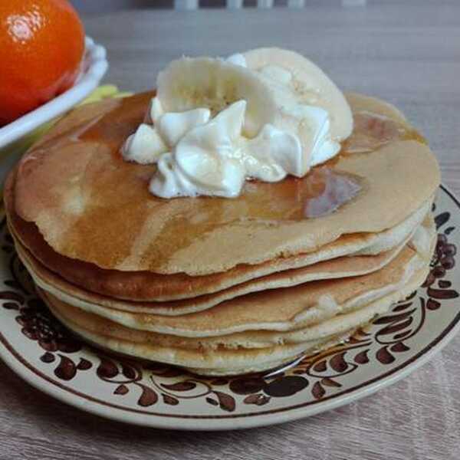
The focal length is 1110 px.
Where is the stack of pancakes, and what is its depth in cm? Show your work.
Location: (222, 244)
Opposite edges: (17, 244), (434, 241)
Apparent size = √((434 - 17)² + (244 - 241)²) = 417 px
Physical size ≈ 14.7 cm
Distance from the camera = focal length × physical size / apparent size = 1110 × 14.7 / 417 = 39.1 cm
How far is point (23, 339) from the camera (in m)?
0.40
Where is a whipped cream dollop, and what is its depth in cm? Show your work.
Location: (228, 128)
Opposite edges: (127, 139), (330, 119)
Apparent size = √((330 - 127)² + (139 - 119)²) = 204 px
Physical size ≈ 7.8 cm
Distance from the camera = focal length × physical size / apparent size = 1110 × 7.8 / 204 = 42.4 cm
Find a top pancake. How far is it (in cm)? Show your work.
Location: (195, 228)
Opposite edges: (14, 195), (425, 201)
Apparent size = √((425 - 14)² + (201 - 195)²) = 411 px
Physical size ≈ 14.9 cm
Distance from the camera = focal length × physical size / apparent size = 1110 × 14.9 / 411 = 40.2 cm
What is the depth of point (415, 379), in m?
0.40
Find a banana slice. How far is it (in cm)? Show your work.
Location: (215, 90)
Opposite edges: (159, 76), (275, 105)
Apparent size = √((275 - 159)² + (105 - 76)²) = 120 px
Physical size ≈ 4.7 cm
Distance from the camera = focal length × physical size / apparent size = 1110 × 4.7 / 120 = 43.5 cm
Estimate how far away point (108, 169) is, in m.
0.43
